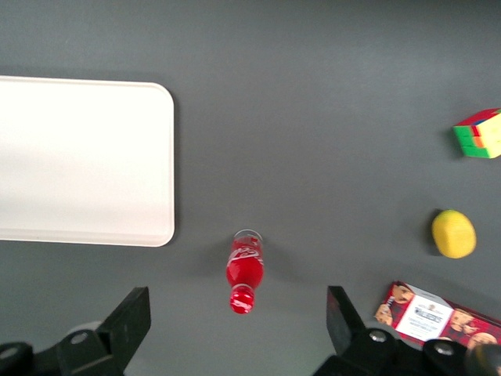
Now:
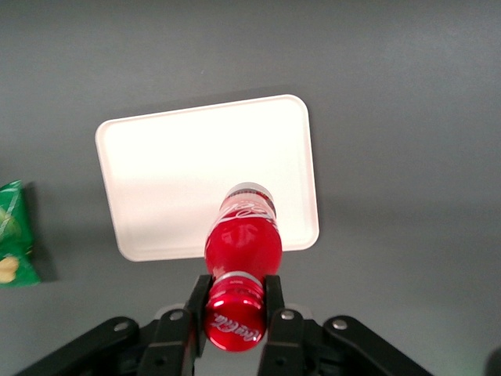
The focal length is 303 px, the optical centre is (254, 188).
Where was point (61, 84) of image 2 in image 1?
out of view
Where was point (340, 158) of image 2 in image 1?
[204, 159]
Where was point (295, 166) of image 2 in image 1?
[157, 160]
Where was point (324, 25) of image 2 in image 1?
[202, 19]
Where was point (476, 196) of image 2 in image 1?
[329, 216]
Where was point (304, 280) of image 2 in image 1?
[156, 279]
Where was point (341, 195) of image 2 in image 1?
[202, 196]
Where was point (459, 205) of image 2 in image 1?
[313, 223]
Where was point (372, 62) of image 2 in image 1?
[245, 66]
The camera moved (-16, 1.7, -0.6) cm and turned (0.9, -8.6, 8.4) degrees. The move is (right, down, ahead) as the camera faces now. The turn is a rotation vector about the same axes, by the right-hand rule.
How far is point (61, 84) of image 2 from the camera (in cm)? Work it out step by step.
Match in image 1: out of view, so can't triangulate
Depth by eye ~ 54.7 cm
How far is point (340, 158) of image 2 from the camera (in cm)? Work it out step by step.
Match in image 1: (204, 159)
Lens distortion: small
Corrected for the turn = (204, 159) rotated by (-0.9, 8.6, -8.4) degrees = (247, 168)
Parallax in x = 247 - 340 = -93 px
Pixels from centre = 247 - 254 = -7 px
Depth = (focal length * move right - pixels from centre * move ahead) / parallax = (303 * (-16) - (-7) * (-0.6)) / (-93) = (-4848 - 4.2) / (-93) = -4852.2 / (-93) = 52.2 cm
